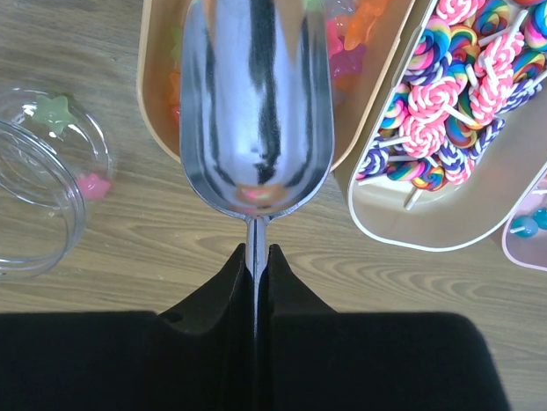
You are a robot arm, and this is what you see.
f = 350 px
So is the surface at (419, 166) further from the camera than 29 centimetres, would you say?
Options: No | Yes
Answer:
No
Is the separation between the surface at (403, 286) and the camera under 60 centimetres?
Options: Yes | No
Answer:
Yes
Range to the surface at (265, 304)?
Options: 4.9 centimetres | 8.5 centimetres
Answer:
8.5 centimetres
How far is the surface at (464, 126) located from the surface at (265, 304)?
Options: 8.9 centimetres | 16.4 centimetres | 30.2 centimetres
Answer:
16.4 centimetres
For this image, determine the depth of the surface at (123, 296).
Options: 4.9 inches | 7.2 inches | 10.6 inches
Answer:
10.6 inches
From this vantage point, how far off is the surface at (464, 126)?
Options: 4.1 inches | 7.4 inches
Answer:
7.4 inches
